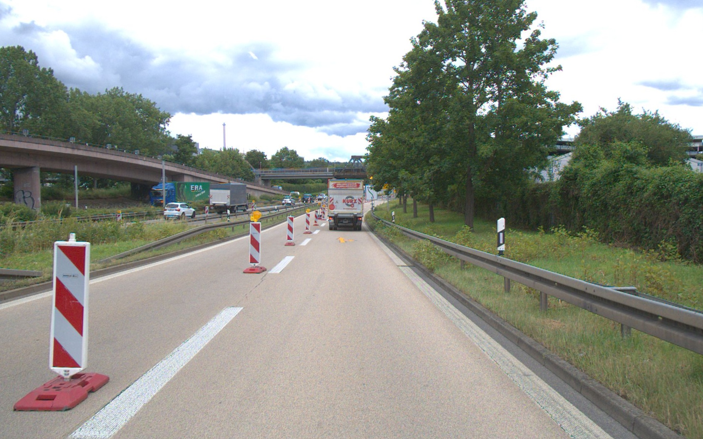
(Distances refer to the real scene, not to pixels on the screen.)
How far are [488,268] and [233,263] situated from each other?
9.39 metres

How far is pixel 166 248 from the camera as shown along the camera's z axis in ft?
70.6

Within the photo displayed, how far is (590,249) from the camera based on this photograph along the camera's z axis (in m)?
16.9

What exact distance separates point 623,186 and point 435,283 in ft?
30.4

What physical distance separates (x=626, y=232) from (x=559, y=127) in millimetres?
10437

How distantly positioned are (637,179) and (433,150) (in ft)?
36.7

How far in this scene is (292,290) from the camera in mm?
12569

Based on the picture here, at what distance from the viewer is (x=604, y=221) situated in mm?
22588

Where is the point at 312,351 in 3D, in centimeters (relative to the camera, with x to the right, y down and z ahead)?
(-45, 145, 708)

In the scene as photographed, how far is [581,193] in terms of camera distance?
24.7 m

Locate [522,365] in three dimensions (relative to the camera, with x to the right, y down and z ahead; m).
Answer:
(1.80, 1.47, 6.47)

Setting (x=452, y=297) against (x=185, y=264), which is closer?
(x=452, y=297)

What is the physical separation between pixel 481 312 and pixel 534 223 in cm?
2435

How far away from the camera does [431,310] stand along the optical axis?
33.2 ft

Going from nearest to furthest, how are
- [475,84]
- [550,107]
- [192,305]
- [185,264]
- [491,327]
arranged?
[491,327]
[192,305]
[185,264]
[550,107]
[475,84]

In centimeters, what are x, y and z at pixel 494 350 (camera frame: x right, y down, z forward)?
(168, 146, 717)

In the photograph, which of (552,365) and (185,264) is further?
(185,264)

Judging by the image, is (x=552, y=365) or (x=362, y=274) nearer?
(x=552, y=365)

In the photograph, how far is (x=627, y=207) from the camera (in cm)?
2027

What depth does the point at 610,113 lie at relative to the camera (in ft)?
146

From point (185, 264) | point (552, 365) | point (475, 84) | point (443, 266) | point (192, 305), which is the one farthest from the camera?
point (475, 84)

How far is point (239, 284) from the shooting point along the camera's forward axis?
13589 millimetres

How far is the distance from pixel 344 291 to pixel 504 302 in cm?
391
